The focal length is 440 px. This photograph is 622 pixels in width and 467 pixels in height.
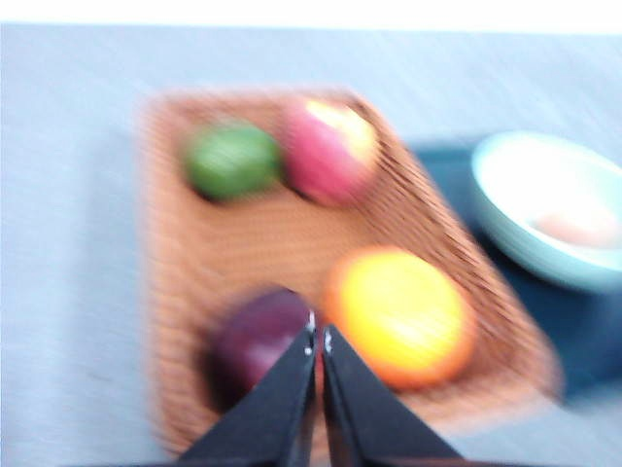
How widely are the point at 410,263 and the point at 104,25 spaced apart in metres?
0.567

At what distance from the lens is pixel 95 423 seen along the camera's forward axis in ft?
0.793

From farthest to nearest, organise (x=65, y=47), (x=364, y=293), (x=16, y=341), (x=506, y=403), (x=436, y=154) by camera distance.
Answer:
(x=65, y=47)
(x=436, y=154)
(x=16, y=341)
(x=364, y=293)
(x=506, y=403)

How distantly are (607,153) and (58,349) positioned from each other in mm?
571

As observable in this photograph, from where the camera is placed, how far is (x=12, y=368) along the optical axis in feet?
0.844

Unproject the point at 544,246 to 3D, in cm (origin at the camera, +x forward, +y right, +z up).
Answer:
(30.8, 15.3, -0.9)

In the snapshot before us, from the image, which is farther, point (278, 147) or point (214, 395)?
point (278, 147)

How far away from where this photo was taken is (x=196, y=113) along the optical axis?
375 millimetres

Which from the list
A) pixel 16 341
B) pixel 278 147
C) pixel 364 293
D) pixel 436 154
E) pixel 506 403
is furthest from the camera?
pixel 436 154

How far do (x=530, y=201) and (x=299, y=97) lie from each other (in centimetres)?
22.6

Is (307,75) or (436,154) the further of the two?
(307,75)

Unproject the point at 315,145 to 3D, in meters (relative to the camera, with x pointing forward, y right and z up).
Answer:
(0.330, -0.006, 0.065)

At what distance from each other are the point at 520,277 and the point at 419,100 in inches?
11.17

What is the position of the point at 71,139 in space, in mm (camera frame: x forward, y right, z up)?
(415, -236, 87)

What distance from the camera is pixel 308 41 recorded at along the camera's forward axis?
0.636 m

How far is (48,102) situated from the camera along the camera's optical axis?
45.4cm

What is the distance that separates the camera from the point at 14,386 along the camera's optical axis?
0.820 feet

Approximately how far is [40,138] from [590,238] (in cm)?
49.6

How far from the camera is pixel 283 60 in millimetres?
586

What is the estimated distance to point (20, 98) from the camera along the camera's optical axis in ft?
1.489

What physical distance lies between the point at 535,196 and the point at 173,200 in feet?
1.017

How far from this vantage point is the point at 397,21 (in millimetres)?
724

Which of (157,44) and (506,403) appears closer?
(506,403)
